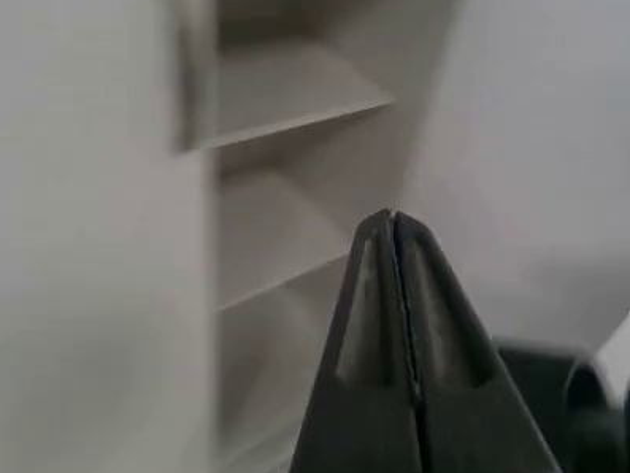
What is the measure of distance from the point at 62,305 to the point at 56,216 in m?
0.054

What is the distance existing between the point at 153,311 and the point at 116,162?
0.104 metres

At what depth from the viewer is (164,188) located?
11.49 inches

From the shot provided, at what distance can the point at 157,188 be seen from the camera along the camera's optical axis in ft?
0.947

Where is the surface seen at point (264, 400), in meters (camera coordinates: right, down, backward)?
(-0.056, 0.184, -0.576)

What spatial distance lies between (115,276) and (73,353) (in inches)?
2.05

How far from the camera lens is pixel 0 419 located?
0.973ft

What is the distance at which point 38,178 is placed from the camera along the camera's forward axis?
0.813 ft

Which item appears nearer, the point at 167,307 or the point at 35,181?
the point at 35,181

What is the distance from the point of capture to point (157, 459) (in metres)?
0.401

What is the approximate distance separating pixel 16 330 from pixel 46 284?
29 mm

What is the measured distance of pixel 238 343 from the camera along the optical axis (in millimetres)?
632

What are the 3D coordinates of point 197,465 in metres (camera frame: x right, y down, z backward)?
(-0.101, 0.199, -0.447)

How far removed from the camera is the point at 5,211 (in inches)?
9.64

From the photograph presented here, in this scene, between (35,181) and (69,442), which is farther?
(69,442)

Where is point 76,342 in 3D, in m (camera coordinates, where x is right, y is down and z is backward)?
(-0.136, 0.061, -0.303)

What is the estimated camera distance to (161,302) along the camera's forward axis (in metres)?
0.328

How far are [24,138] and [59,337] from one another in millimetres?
116

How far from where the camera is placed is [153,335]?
1.110ft

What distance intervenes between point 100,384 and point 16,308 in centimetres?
8.3
